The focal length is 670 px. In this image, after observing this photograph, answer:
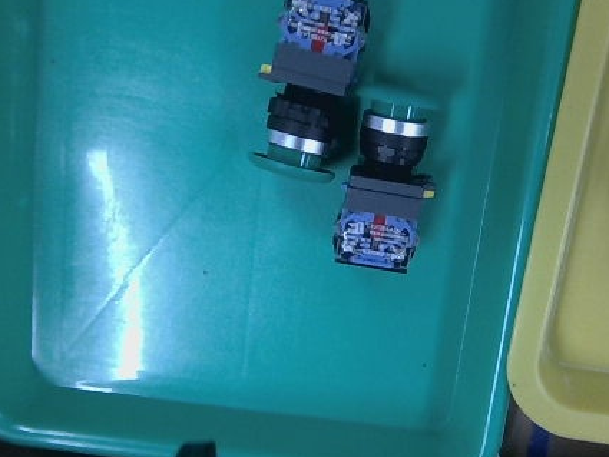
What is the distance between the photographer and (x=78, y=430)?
32.6 centimetres

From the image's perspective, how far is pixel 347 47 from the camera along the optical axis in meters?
0.266

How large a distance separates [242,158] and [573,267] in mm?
163

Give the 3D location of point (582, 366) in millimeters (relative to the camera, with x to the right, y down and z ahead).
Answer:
(135, 67, 314)

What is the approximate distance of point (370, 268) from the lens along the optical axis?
11.23 inches

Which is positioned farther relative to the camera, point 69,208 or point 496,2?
point 69,208

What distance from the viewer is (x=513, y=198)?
285 millimetres

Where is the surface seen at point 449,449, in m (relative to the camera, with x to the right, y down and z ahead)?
(0.070, 0.106, 0.318)

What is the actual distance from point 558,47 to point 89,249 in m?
0.229

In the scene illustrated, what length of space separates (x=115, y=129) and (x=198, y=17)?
0.208 feet

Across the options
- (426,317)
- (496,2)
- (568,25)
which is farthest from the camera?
(426,317)

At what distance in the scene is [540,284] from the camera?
28.0 cm

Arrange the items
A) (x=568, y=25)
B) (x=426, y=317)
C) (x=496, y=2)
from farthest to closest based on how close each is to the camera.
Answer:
(x=426, y=317)
(x=496, y=2)
(x=568, y=25)

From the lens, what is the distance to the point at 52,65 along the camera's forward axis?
30.5 centimetres

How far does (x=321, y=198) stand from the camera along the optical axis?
310 millimetres

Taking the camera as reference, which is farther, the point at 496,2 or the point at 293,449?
the point at 293,449

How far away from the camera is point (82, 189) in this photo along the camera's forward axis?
1.045ft

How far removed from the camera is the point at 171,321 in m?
0.330

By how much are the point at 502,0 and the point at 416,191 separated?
9.2 cm

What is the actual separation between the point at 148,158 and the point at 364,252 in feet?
0.360

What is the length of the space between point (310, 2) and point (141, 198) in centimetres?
12.1

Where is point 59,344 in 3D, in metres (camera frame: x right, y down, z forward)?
(-0.119, 0.057, 0.338)

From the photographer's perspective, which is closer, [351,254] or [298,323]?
[351,254]
